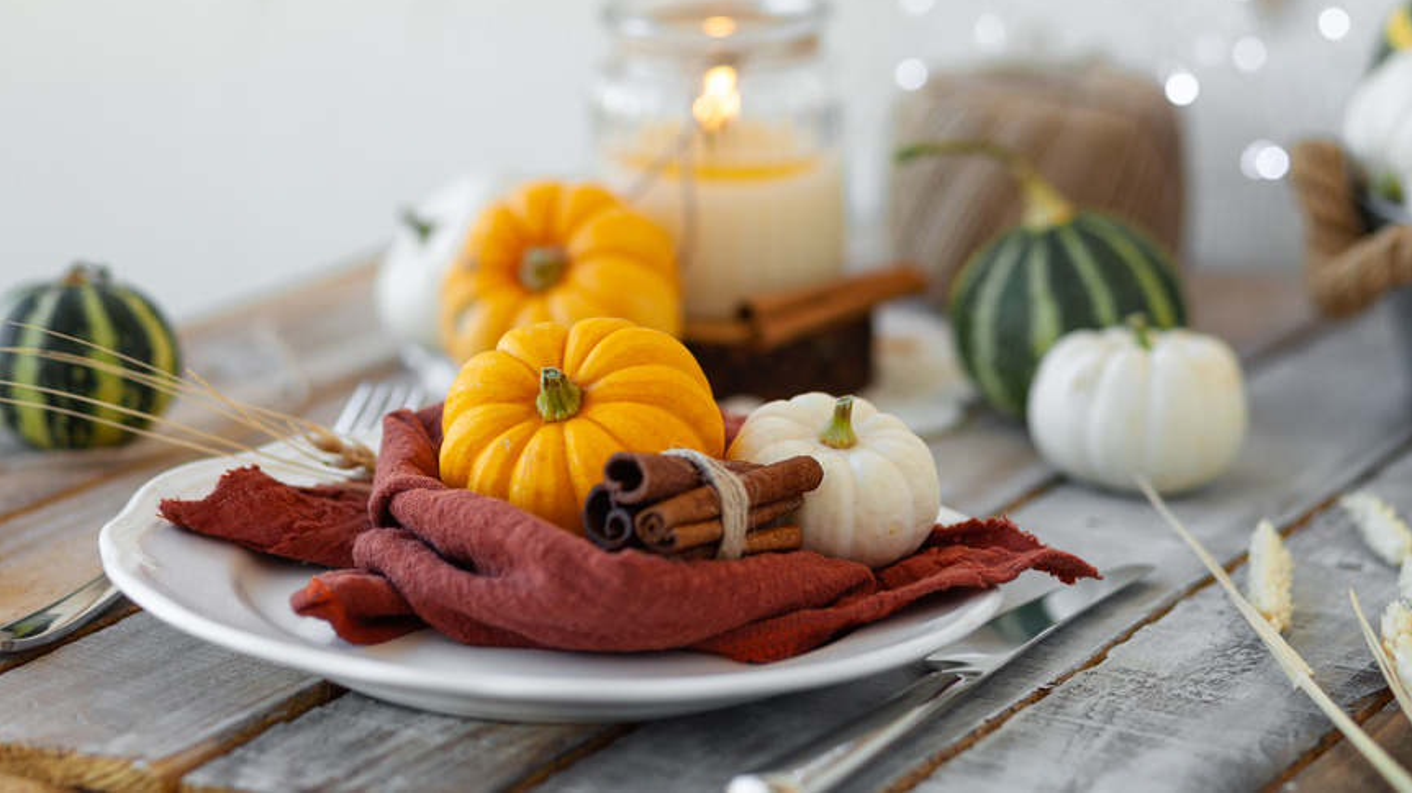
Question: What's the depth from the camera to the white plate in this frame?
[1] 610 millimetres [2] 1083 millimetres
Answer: [1] 610 millimetres

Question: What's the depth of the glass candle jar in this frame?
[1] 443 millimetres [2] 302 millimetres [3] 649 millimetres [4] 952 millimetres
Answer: [4] 952 millimetres

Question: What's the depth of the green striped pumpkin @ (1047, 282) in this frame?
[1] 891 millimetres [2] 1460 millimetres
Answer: [1] 891 millimetres

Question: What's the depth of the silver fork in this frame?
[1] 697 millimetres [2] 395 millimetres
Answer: [1] 697 millimetres

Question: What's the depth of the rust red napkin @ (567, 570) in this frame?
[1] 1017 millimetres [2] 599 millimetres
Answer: [2] 599 millimetres

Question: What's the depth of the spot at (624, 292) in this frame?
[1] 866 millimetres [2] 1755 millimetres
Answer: [1] 866 millimetres

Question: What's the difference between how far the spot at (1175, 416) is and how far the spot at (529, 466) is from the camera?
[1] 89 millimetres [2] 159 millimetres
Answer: [2] 159 millimetres

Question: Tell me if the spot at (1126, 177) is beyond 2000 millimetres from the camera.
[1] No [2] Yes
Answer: [1] No

